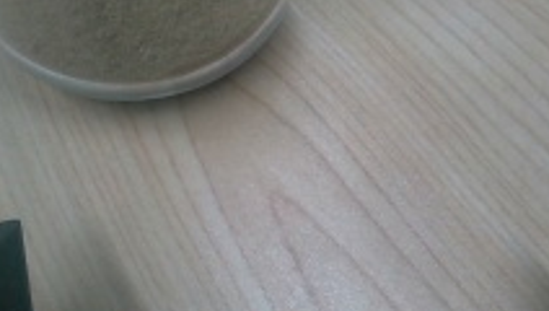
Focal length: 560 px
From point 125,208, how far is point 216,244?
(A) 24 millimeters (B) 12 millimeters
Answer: A
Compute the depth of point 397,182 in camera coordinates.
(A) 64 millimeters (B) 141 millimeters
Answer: B
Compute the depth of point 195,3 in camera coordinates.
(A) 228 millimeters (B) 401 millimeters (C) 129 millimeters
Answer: C
